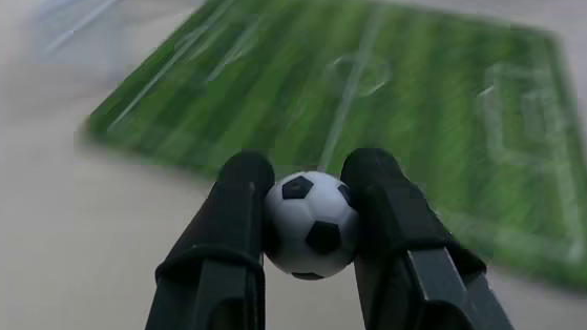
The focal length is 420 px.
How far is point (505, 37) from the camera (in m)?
0.27
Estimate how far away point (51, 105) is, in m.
0.22
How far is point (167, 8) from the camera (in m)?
0.29
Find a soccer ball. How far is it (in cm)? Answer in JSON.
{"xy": [311, 223], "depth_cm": 7.7}
